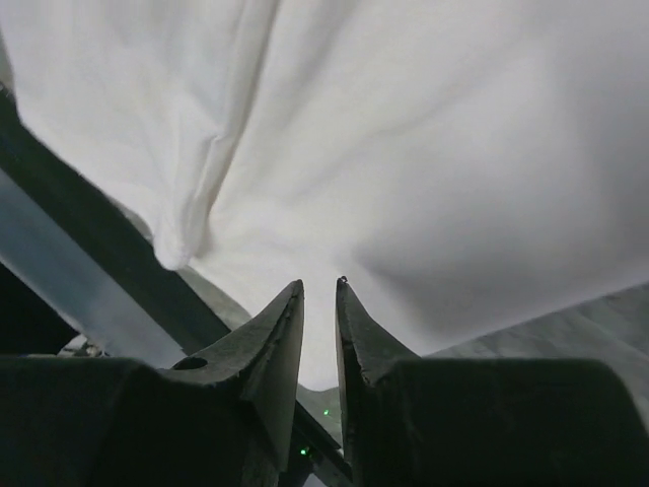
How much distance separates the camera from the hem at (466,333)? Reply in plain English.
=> That's 16.4 cm.
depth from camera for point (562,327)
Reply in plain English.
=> 13.7 cm.
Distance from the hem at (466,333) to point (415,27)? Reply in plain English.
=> About 11.7 cm, straight-line.
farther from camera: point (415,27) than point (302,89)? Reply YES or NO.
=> NO
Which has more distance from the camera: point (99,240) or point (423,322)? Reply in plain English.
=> The farther one is point (99,240).
